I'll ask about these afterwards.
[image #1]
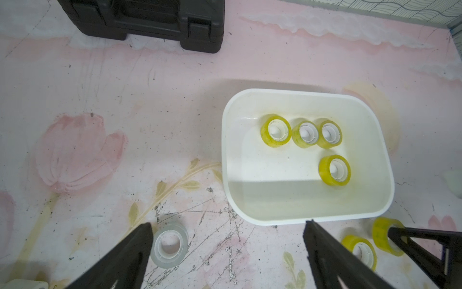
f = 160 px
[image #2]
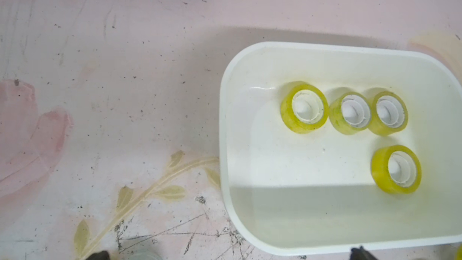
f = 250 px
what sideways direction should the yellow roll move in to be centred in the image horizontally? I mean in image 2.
left
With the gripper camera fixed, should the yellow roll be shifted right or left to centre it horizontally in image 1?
left
